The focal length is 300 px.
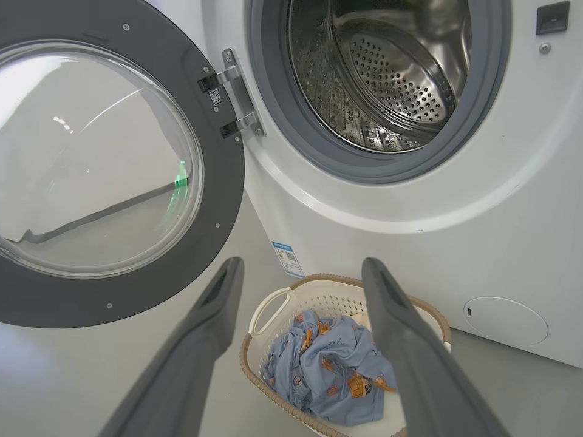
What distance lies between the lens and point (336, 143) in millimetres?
467

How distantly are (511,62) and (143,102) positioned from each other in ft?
1.289

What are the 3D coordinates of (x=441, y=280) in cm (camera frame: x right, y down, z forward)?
(21.4, 8.9, 42.6)

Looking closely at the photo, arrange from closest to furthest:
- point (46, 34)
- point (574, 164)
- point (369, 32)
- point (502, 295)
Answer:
point (574, 164), point (46, 34), point (502, 295), point (369, 32)

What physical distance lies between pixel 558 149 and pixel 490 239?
123 mm

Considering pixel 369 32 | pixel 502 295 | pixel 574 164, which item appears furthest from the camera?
pixel 369 32

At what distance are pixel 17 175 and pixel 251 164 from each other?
1.039 feet

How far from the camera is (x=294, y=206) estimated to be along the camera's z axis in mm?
534

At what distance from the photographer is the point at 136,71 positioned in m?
0.355

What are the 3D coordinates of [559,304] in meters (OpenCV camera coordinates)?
(0.307, 0.099, 0.333)

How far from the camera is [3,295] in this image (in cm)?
32.6

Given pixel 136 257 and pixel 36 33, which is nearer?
pixel 36 33

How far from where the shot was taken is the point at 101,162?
36.4 cm

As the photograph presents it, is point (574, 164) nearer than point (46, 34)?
Yes

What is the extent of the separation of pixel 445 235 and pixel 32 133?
495 millimetres

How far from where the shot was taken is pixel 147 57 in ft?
1.171

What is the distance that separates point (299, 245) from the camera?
23.73 inches

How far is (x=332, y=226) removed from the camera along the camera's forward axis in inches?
19.85

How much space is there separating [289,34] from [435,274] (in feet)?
1.317

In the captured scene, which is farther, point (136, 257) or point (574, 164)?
point (136, 257)

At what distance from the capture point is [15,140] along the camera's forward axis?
310 mm

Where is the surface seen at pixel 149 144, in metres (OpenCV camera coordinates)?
(-0.188, -0.098, 0.390)

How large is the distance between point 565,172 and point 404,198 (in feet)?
0.565
